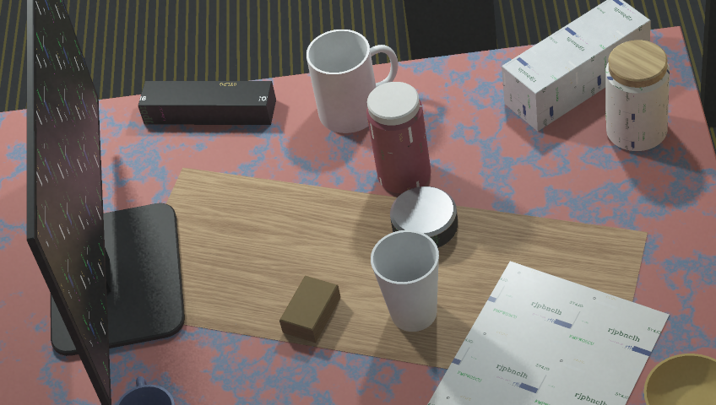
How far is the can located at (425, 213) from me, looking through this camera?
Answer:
1.99m
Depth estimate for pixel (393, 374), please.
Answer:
1.88m
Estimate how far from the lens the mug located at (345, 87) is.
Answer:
2.08m
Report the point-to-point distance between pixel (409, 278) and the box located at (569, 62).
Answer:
0.38m
